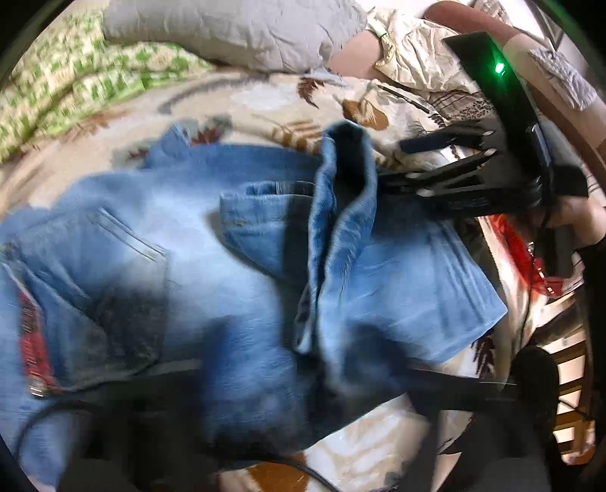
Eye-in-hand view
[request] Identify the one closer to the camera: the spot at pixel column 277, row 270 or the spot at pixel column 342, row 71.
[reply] The spot at pixel column 277, row 270.
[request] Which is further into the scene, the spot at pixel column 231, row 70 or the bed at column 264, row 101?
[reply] The spot at pixel column 231, row 70.
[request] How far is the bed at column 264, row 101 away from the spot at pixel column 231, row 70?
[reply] About 16.4 centimeters.
